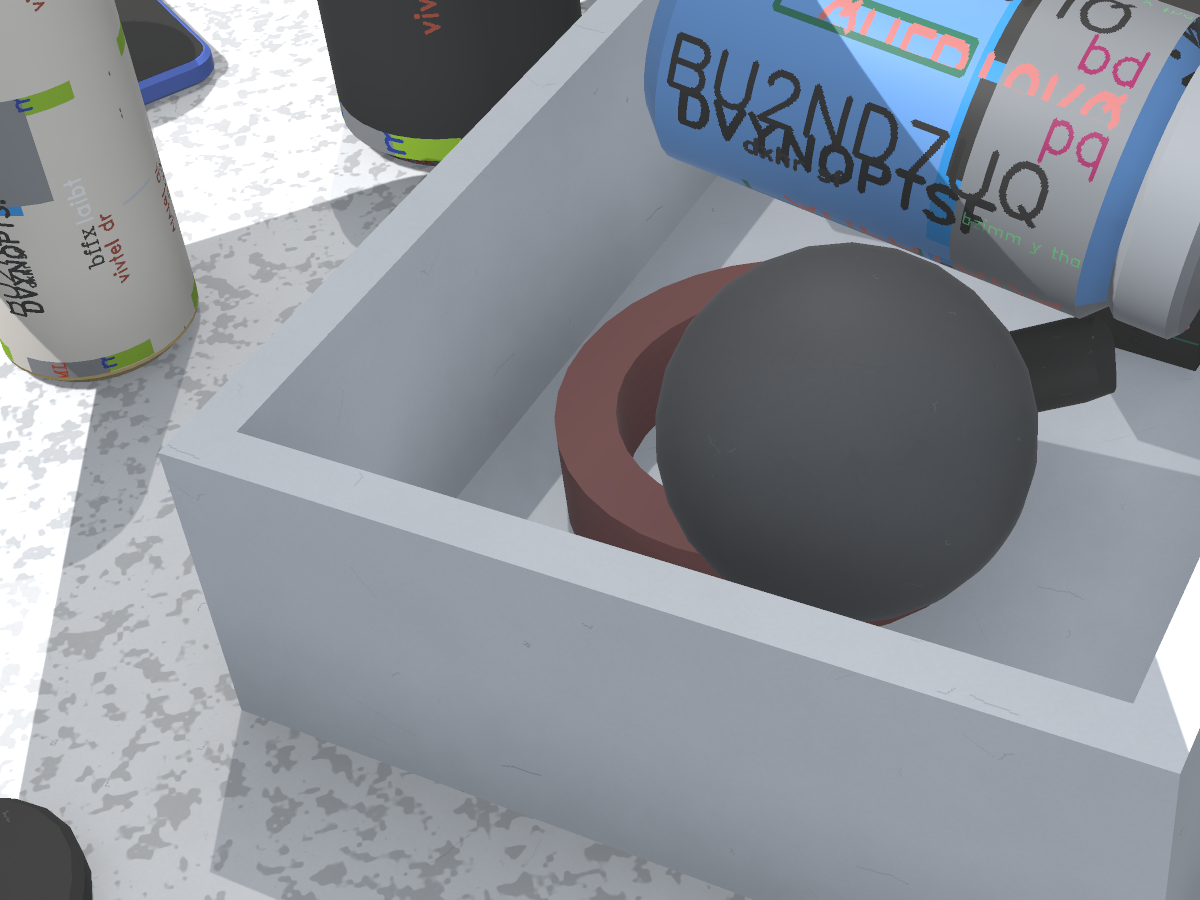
The distance of the ball located at <847, 431> from the surface at <557, 638> is about 0.064 meters.
Between the surface at <1007, 223> and the surface at <1028, 726>, the nearer to the camera turns out to be the surface at <1028, 726>.
The range from the camera to the ball located at <847, 431> is 0.376 meters.
As for the surface at <644, 169> and the surface at <1175, 318>, the farther away is the surface at <644, 169>.
